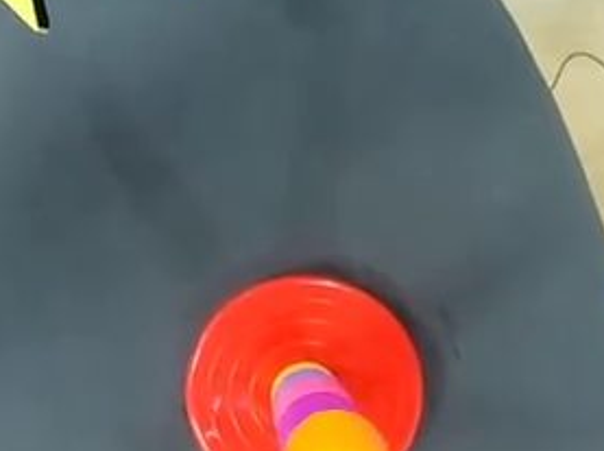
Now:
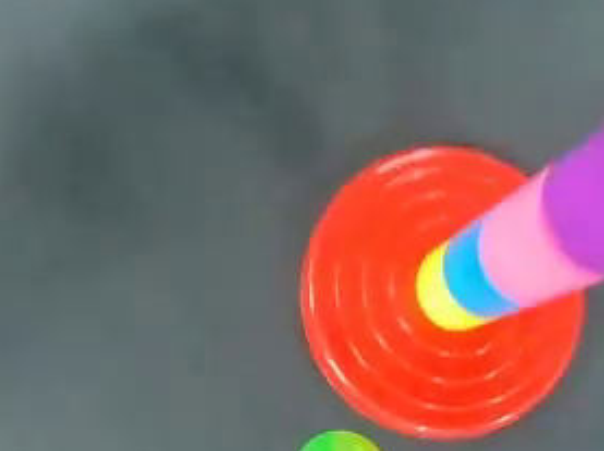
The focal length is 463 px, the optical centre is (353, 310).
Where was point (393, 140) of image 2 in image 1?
[282, 259]
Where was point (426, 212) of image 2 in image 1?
[290, 335]
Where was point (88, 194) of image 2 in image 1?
[39, 269]
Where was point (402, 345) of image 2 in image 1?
[256, 438]
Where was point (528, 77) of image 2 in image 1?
[424, 200]
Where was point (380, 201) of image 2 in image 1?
[255, 322]
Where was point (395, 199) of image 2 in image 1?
[267, 321]
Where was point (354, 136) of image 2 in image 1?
[250, 252]
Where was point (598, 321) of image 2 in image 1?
[441, 431]
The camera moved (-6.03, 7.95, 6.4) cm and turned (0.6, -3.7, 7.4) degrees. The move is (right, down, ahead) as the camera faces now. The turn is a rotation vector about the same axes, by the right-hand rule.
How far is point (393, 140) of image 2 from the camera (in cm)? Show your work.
Match in image 1: (282, 259)
Lens distortion: too large to triangulate
Depth: about 27.9 cm
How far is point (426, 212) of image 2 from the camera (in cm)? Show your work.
Match in image 1: (290, 335)
Lens distortion: small
Corrected for the turn = (290, 335) rotated by (-0.6, 3.7, -7.4) degrees = (324, 346)
Parallax in y = 346 - 212 = 134 px
Pixels from centre = 346 - 310 = 36 px
Depth = (focal length * move down - pixels from centre * move ahead) / parallax = (463 * 7.95 - 36 * 6.4) / 134 = (3680.85 - 230.4) / 134 = 3450.45 / 134 = 25.7 cm
